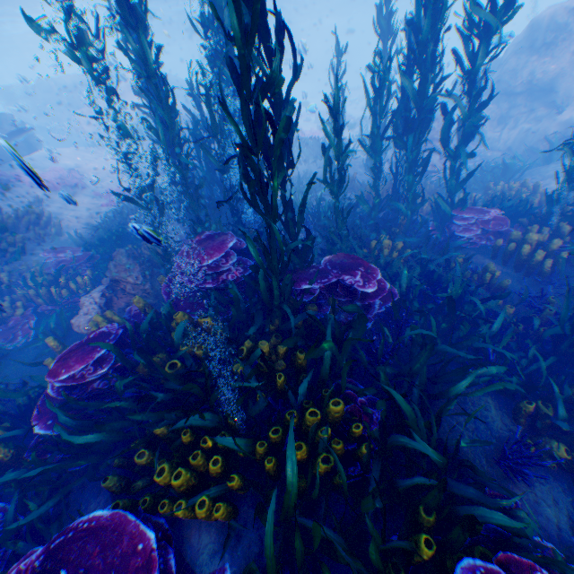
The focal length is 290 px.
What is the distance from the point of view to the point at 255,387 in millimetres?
3211

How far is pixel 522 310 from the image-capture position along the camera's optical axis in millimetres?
5609

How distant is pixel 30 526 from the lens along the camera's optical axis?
3.09 metres

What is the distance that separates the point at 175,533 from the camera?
2822mm

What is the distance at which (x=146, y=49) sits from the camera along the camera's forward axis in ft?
14.3

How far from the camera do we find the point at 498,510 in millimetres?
2516

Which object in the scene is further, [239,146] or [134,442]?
[134,442]

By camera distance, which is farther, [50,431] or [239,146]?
[50,431]

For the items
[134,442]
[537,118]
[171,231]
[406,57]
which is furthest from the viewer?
[537,118]

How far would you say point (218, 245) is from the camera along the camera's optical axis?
450 centimetres

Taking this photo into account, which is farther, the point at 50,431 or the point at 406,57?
the point at 406,57

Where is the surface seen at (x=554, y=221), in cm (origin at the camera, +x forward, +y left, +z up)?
(632, -590, 143)

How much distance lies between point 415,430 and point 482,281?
417cm

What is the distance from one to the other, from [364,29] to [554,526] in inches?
4007

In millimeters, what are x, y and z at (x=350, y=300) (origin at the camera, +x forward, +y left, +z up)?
(4293, -946, -195)

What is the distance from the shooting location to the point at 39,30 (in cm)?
392

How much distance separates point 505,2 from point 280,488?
8.27 metres

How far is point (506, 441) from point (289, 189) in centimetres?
980

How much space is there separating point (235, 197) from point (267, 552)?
576cm

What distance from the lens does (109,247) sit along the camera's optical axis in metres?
9.08

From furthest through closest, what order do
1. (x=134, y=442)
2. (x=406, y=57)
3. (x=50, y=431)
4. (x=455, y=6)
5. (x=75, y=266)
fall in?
1. (x=455, y=6)
2. (x=75, y=266)
3. (x=406, y=57)
4. (x=50, y=431)
5. (x=134, y=442)

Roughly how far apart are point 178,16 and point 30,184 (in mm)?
40708

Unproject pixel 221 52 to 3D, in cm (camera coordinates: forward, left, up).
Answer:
(562, 129, 459)
